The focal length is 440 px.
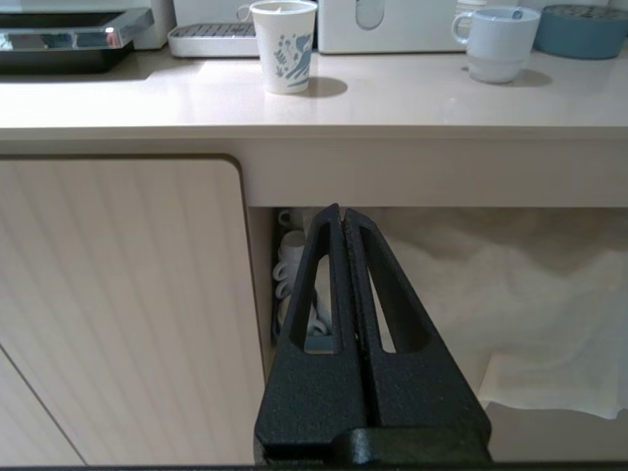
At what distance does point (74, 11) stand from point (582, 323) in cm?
93.4

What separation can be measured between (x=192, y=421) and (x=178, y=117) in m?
0.578

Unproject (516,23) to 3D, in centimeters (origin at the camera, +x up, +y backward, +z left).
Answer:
(24.1, -49.9, -23.0)

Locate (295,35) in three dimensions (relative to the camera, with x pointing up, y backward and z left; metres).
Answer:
(0.216, -0.472, 0.020)

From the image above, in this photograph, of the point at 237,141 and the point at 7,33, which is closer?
the point at 237,141

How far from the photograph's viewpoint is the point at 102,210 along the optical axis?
503 mm

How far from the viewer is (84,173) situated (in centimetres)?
47.3

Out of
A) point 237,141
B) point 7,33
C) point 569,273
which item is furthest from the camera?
point 569,273

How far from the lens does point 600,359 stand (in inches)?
29.53

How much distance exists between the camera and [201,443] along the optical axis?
0.850 metres

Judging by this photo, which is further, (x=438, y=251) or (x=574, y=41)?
(x=438, y=251)

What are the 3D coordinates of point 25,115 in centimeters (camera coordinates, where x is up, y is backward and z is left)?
(13.2, -47.3, 31.8)

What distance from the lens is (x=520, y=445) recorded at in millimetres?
882

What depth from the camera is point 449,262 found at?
29.46 inches

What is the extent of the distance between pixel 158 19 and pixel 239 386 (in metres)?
0.584

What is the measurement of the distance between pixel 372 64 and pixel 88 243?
442mm

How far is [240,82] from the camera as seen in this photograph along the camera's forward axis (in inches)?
21.70

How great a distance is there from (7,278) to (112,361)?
0.201 meters

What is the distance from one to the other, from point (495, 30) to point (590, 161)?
18.2 centimetres

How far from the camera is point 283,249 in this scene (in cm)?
80.4

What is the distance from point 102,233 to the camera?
52.5cm

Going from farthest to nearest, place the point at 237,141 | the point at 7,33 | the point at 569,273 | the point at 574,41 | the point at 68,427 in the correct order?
the point at 68,427
the point at 569,273
the point at 574,41
the point at 7,33
the point at 237,141

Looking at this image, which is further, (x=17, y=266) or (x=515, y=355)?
(x=515, y=355)
